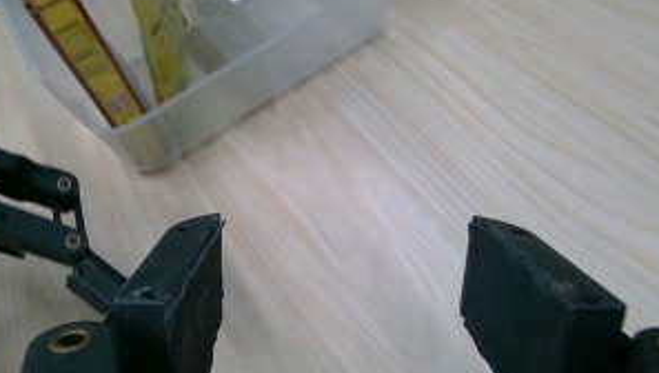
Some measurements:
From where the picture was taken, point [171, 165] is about 32cm away.
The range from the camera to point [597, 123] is 29cm.
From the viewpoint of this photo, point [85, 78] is 25cm away.
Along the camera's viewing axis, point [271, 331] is 24cm out.
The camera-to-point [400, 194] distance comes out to 28cm.
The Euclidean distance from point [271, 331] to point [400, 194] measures 11cm.
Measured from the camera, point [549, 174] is 28cm away.
